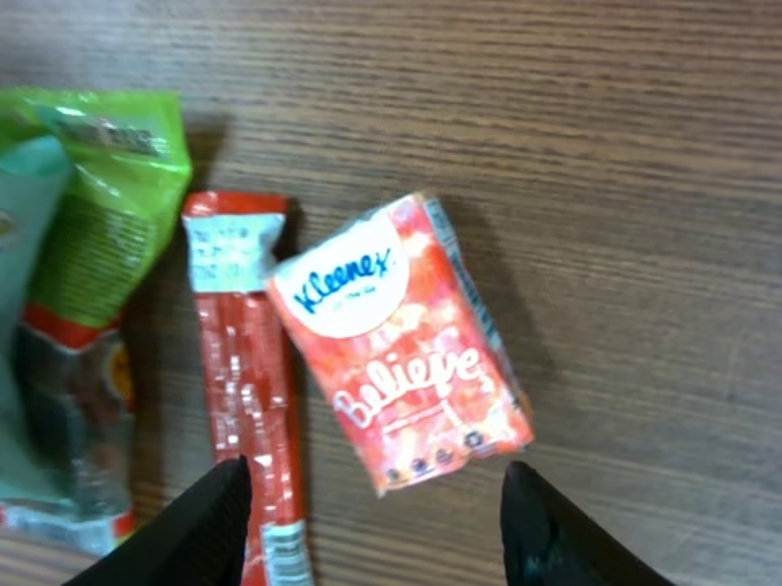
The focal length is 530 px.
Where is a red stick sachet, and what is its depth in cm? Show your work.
Location: (250, 406)
Endpoints: (205, 391), (291, 386)
Size in the image = sqrt((291 - 205)^2 + (391 - 386)^2) = 86 px
Actual size ≈ 2.9 cm
Depth = focal length * actual size / size in the image = 530 * 2.9 / 86 = 17.9 cm
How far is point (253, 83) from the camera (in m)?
0.167
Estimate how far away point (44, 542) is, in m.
0.217
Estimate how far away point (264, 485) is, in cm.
18.0
